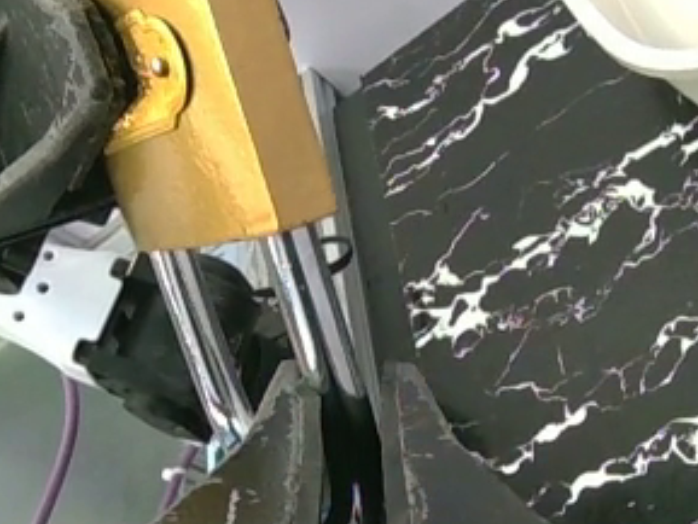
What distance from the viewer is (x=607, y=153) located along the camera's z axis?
52.3 cm

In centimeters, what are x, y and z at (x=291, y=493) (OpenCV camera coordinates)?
(-0.6, 2.3, 9.3)

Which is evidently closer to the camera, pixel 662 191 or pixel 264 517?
pixel 264 517

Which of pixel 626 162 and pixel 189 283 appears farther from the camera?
pixel 626 162

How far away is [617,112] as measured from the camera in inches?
20.90

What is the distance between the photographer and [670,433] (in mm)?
422

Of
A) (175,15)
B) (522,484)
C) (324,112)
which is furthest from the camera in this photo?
(324,112)

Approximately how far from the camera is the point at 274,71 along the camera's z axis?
0.11 meters

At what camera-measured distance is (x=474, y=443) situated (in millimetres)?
491

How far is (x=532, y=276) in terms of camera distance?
51.6cm

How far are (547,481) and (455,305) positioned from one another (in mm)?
126

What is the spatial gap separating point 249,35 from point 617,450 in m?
0.37

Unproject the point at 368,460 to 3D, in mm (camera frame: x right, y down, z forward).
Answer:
(3, 28, 133)

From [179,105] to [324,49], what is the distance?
2.150 ft

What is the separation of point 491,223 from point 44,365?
0.46 metres

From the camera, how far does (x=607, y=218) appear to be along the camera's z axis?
502mm

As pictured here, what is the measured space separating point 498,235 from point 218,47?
1.481 ft

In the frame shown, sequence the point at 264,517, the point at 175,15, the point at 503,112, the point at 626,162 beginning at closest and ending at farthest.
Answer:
the point at 264,517 → the point at 175,15 → the point at 626,162 → the point at 503,112

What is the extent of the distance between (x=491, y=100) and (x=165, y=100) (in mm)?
507

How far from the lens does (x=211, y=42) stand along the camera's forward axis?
4.29 inches

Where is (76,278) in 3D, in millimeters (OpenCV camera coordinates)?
(-137, 8, 479)

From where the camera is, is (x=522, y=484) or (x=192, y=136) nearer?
(x=192, y=136)

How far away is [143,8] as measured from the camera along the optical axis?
4.72 inches
